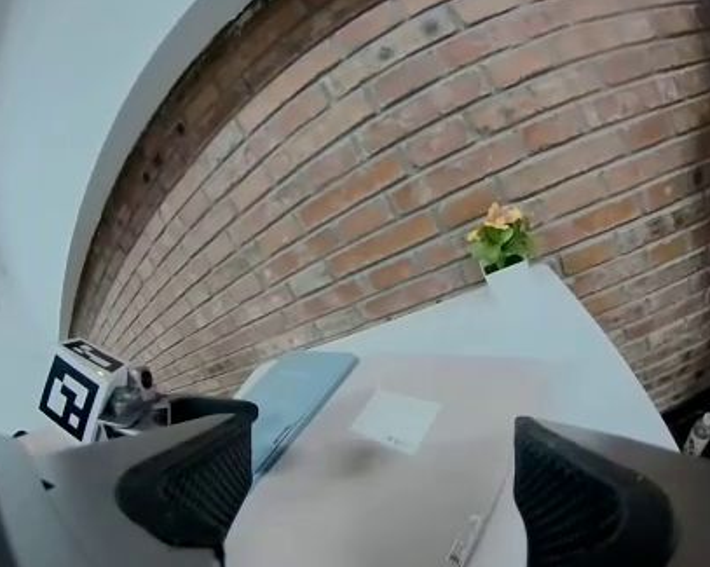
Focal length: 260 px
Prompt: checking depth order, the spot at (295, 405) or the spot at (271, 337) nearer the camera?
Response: That's the spot at (295, 405).

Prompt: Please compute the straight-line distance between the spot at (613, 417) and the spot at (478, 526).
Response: Approximately 15.6 cm.

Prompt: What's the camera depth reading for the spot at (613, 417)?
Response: Roughly 14.9 cm from the viewpoint.

